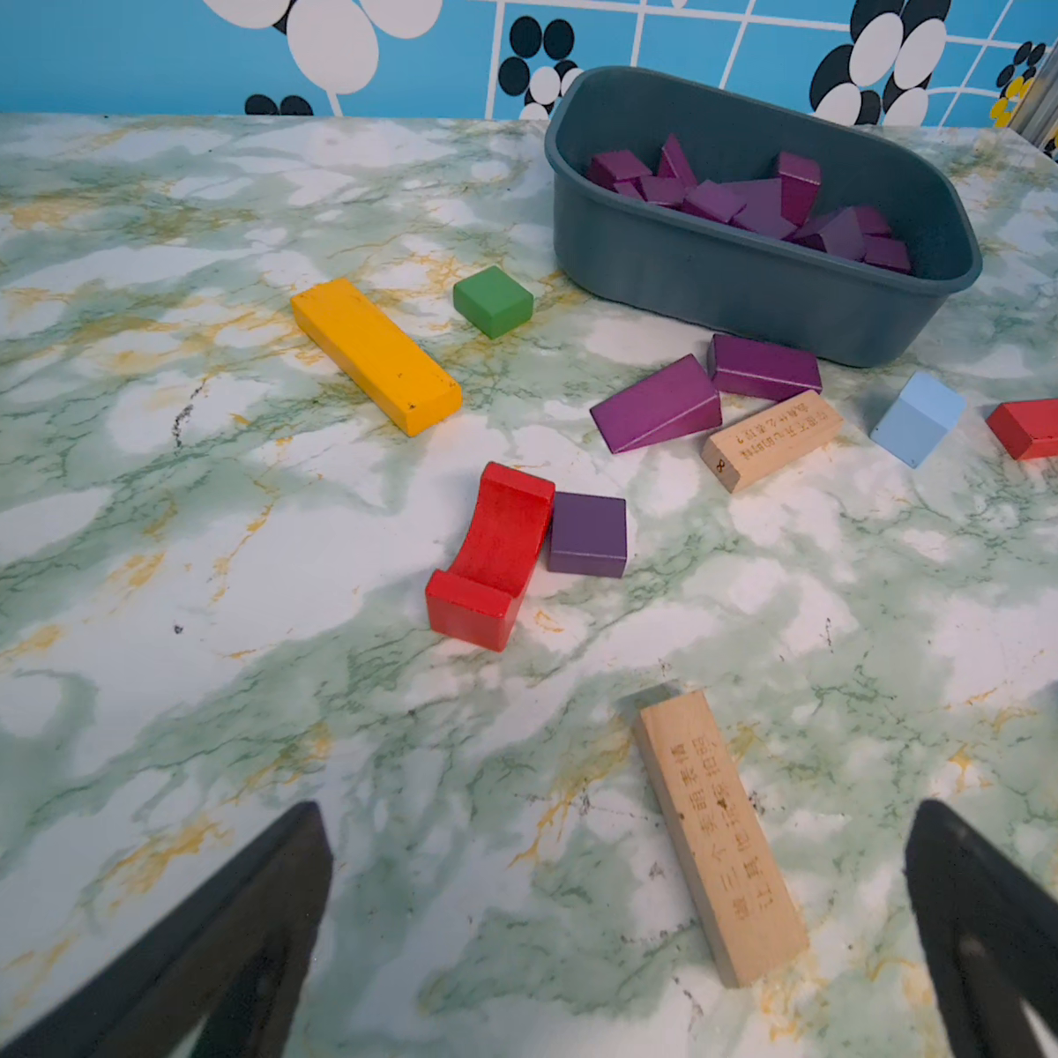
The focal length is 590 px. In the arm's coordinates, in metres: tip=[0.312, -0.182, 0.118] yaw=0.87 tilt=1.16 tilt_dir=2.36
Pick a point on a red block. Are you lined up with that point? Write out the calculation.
Red block: pixel (474, 592)
Going straight down, the gripper lands at: (540, 915)
Error right in the image ≈ -0.031 m
Error up in the image ≈ 0.083 m
Image right, in the arm's axes = (cos(yaw), sin(yaw)) = (cos(0.87), sin(0.87)) = (0.645, 0.764)
Image up, in the arm's axes = (-sin(yaw), cos(yaw)) = (-0.764, 0.645)
Move = error right × image right + error up × image up = -0.031 × (0.645, 0.764) + 0.083 × (-0.764, 0.645) = (-0.083, 0.030) m
Goal = tip + move = (0.312, -0.182) + (-0.083, 0.030) = (0.229, -0.152) m
Length of the move = √((-0.083)² + 0.030²) = 0.088 m
Lined up (within 0.02 m)? 0.088 ≥ 0.02, so no
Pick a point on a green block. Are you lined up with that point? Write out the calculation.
Green block: pixel (492, 299)
Going straight down, the gripper lands at: (540, 915)
Error right in the image ≈ -0.044 m
Error up in the image ≈ 0.249 m
Image right, in the arm's axes = (cos(yaw), sin(yaw)) = (cos(0.87), sin(0.87)) = (0.645, 0.764)
Image up, in the arm's axes = (-sin(yaw), cos(yaw)) = (-0.764, 0.645)
Move = error right × image right + error up × image up = -0.044 × (0.645, 0.764) + 0.249 × (-0.764, 0.645) = (-0.219, 0.127) m
Goal = tip + move = (0.312, -0.182) + (-0.219, 0.127) = (0.093, -0.055) m
Length of the move = √((-0.219)² + 0.127²) = 0.253 m
Lined up (within 0.02 m)? 0.253 ≥ 0.02, so no
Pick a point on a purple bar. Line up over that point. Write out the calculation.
Purple bar: pixel (668, 406)
Going straight down, the gripper lands at: (540, 915)
Error right in the image ≈ 0.048 m
Error up in the image ≈ 0.193 m
Image right, in the arm's axes = (cos(yaw), sin(yaw)) = (cos(0.87), sin(0.87)) = (0.645, 0.764)
Image up, in the arm's axes = (-sin(yaw), cos(yaw)) = (-0.764, 0.645)
Move = error right × image right + error up × image up = 0.048 × (0.645, 0.764) + 0.193 × (-0.764, 0.645) = (-0.116, 0.161) m
Goal = tip + move = (0.312, -0.182) + (-0.116, 0.161) = (0.196, -0.021) m
Length of the move = √((-0.116)² + 0.161²) = 0.198 m
Lined up before moving (within 0.02 m)? 0.198 ≥ 0.02, so no
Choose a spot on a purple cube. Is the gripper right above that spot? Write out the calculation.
Purple cube: pixel (586, 534)
Going straight down, the gripper lands at: (540, 915)
Error right in the image ≈ 0.009 m
Error up in the image ≈ 0.118 m
Image right, in the arm's axes = (cos(yaw), sin(yaw)) = (cos(0.87), sin(0.87)) = (0.645, 0.764)
Image up, in the arm's axes = (-sin(yaw), cos(yaw)) = (-0.764, 0.645)
Move = error right × image right + error up × image up = 0.009 × (0.645, 0.764) + 0.118 × (-0.764, 0.645) = (-0.084, 0.083) m
Goal = tip + move = (0.312, -0.182) + (-0.084, 0.083) = (0.228, -0.099) m
Length of the move = √((-0.084)² + 0.083²) = 0.118 m
Lined up (within 0.02 m)? 0.118 ≥ 0.02, so no
